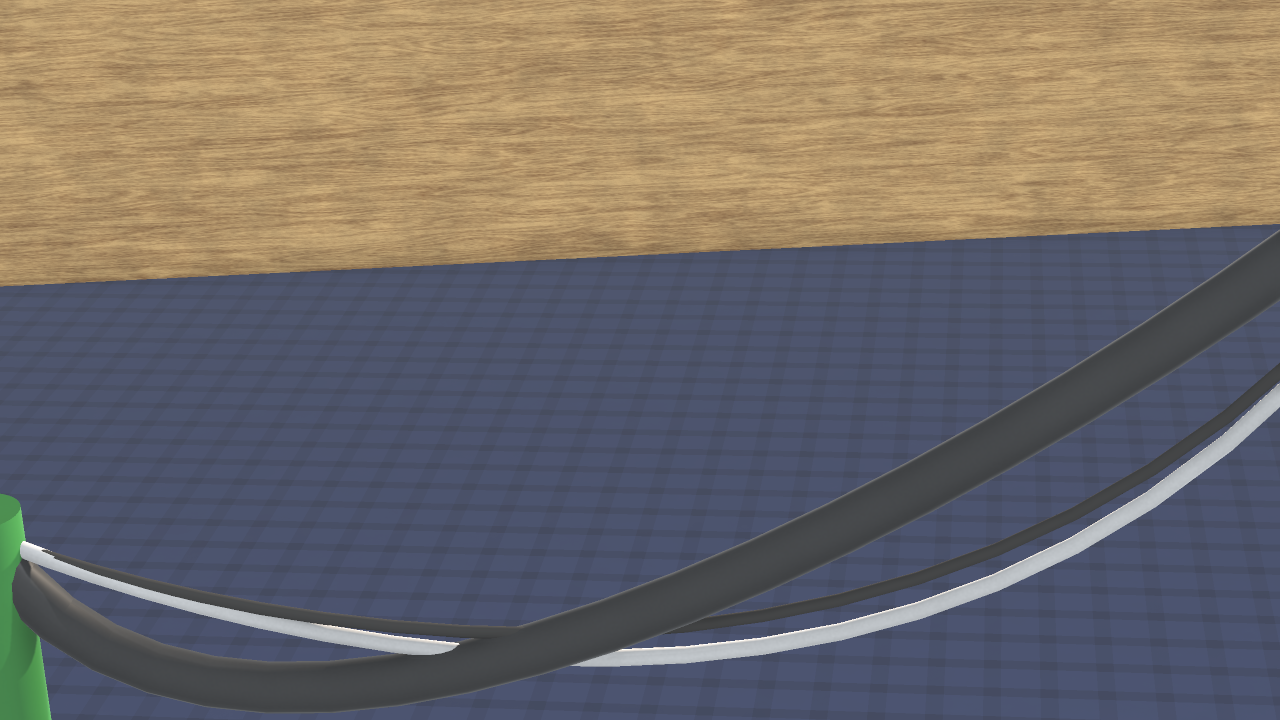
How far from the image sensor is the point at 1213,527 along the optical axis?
2.81m

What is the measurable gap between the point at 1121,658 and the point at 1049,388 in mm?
2047

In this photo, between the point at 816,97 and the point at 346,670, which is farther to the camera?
the point at 816,97

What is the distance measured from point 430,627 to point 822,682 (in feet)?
6.42

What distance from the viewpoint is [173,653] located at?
1.992ft

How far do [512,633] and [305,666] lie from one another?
5.1cm

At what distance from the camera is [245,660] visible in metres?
0.61

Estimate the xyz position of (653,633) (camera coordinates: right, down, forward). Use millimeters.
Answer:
(3, 63, 588)

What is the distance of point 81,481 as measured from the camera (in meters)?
3.04

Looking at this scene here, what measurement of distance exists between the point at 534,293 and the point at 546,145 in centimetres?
22.3

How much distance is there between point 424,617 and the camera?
268.5cm

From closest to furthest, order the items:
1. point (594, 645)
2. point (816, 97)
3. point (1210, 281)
point (1210, 281) → point (594, 645) → point (816, 97)

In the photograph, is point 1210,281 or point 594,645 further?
point 594,645

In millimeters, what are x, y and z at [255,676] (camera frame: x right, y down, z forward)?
(-91, 75, 604)

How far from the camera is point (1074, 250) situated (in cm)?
365.3

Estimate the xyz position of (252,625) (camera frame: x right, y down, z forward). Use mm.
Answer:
(-92, 63, 601)

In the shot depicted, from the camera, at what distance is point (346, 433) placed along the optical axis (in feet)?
10.32

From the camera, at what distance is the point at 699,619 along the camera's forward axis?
0.59m

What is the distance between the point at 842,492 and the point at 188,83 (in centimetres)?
121.7

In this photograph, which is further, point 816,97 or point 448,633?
point 816,97

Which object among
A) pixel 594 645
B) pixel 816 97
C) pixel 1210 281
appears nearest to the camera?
pixel 1210 281

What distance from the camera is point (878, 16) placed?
3.58 m

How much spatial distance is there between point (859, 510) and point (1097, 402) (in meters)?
0.06
